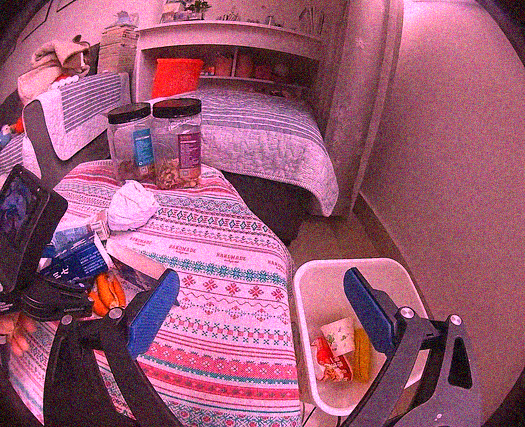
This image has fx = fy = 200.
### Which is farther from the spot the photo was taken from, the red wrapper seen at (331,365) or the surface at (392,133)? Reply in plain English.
The surface at (392,133) is more distant.

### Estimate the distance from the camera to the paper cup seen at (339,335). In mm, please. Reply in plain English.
Roughly 355 millimeters.

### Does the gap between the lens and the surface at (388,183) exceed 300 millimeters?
Yes

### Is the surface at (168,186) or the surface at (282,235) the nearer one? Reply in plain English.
The closer one is the surface at (168,186).

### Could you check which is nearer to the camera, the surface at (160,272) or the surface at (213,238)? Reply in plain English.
The nearer one is the surface at (160,272).

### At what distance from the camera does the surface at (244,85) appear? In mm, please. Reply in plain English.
It's 1109 millimeters away.

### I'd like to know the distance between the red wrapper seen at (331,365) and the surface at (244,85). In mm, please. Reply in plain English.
About 1419 millimeters.

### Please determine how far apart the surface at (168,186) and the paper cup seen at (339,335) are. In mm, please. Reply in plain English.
~472 millimeters

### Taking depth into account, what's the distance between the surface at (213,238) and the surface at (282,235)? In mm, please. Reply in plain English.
Roughly 350 millimeters.

